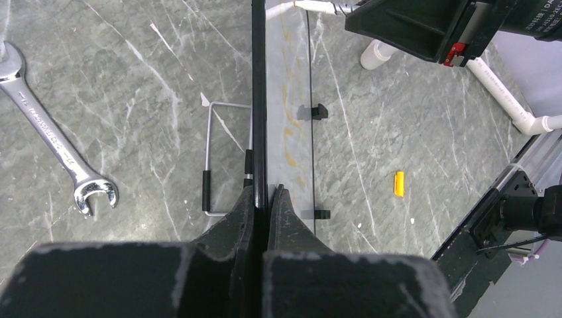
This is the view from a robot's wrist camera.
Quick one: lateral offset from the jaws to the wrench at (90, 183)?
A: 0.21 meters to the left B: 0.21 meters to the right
A
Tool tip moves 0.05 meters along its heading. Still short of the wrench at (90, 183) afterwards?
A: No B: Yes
B
